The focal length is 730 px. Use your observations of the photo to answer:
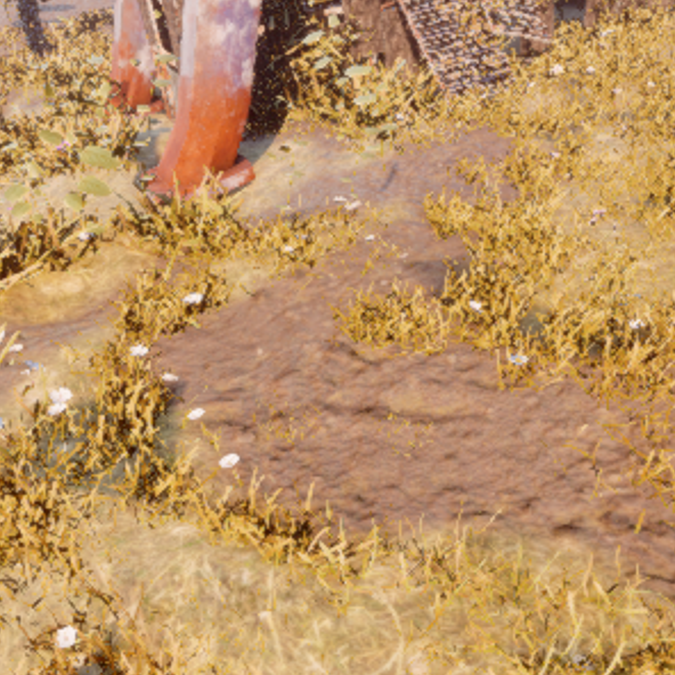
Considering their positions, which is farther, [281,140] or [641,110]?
[281,140]

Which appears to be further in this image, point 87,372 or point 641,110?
point 641,110

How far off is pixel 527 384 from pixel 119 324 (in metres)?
5.46

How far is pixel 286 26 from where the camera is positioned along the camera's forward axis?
17.0 metres

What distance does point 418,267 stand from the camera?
418 inches

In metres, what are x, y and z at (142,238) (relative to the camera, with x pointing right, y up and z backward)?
(-3.32, 1.65, -12.14)

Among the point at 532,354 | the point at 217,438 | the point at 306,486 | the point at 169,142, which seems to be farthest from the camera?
the point at 169,142

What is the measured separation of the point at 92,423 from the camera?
7.12 metres

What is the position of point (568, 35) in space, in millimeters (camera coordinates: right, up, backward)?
(6052, 7993, -20717)

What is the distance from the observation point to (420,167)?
1445cm

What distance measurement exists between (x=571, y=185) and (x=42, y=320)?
30.5 ft

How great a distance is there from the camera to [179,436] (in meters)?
7.60

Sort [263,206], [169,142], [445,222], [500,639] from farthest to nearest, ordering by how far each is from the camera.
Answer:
[169,142] > [263,206] > [445,222] > [500,639]

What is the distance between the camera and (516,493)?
6.84 metres

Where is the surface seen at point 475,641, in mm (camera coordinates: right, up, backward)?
(929, -2098, -5013)

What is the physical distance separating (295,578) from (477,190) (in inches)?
382

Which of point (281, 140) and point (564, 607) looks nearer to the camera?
point (564, 607)

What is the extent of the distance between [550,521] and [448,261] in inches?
198

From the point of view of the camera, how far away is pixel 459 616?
17.1ft

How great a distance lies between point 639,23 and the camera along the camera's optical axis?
20157 mm

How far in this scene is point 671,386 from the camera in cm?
720

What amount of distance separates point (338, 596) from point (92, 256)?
29.6 ft

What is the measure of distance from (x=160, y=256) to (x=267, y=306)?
2972 mm
